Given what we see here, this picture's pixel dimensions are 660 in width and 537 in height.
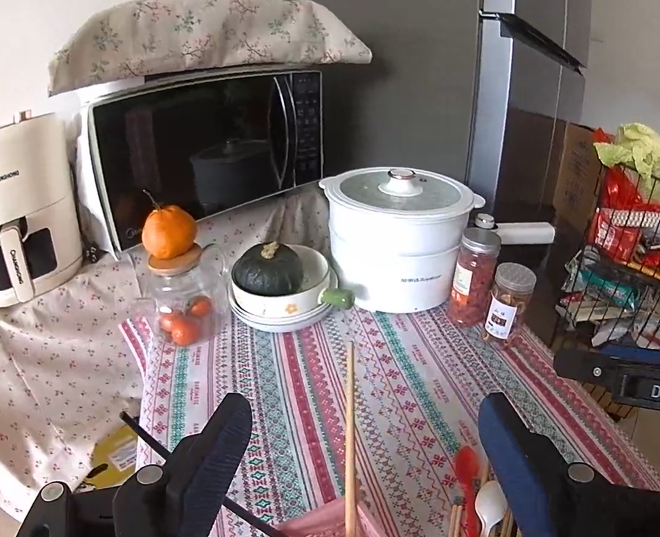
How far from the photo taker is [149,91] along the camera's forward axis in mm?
489

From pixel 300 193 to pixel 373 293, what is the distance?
0.369 m

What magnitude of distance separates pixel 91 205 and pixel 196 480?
0.630 metres

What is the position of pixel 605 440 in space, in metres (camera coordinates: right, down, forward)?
(0.343, 0.211, 0.333)

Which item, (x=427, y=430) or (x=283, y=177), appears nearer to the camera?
(x=427, y=430)

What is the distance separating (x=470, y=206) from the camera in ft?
1.709

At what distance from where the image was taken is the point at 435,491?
1.074 ft

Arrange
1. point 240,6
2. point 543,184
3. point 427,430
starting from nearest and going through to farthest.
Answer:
1. point 427,430
2. point 240,6
3. point 543,184

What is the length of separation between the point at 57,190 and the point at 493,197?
84.5 centimetres

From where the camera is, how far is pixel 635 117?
197.1 cm

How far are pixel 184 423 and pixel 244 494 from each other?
0.130 metres

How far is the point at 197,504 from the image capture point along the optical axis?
75 millimetres

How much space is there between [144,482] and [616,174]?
2.408 feet

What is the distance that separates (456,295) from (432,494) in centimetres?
31.4

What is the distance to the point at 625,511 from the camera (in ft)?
0.172

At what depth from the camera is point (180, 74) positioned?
515mm

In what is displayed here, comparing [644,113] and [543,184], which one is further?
[644,113]

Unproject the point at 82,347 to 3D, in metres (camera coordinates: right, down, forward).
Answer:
(-0.474, 0.135, 0.581)

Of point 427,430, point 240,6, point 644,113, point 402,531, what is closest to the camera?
point 402,531

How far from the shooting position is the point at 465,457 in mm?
351

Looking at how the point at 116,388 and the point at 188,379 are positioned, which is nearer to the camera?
the point at 188,379

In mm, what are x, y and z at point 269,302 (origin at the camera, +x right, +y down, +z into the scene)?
(-87, 47, 521)

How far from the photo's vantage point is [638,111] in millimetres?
1933
